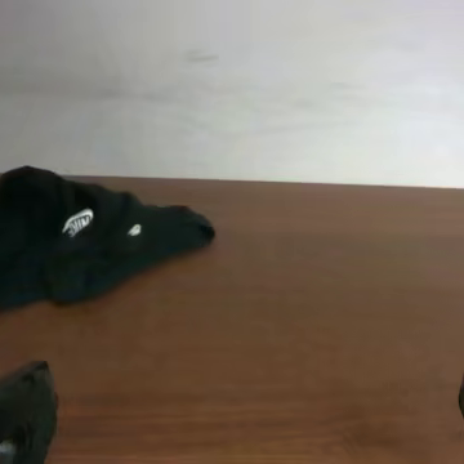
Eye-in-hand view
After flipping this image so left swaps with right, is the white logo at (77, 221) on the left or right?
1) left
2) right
2
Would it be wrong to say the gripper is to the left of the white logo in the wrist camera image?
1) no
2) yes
2
